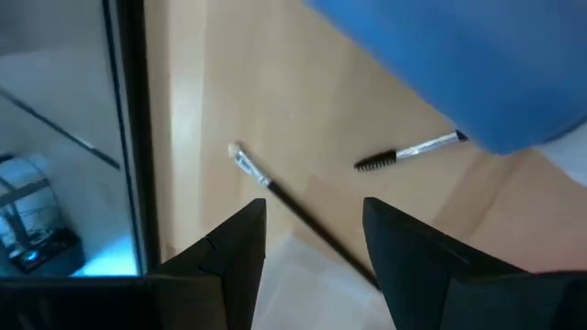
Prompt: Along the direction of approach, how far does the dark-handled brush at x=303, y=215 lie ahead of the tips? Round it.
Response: 8 centimetres in the pointing direction.

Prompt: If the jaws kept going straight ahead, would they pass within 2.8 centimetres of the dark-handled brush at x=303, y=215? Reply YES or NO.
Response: NO.

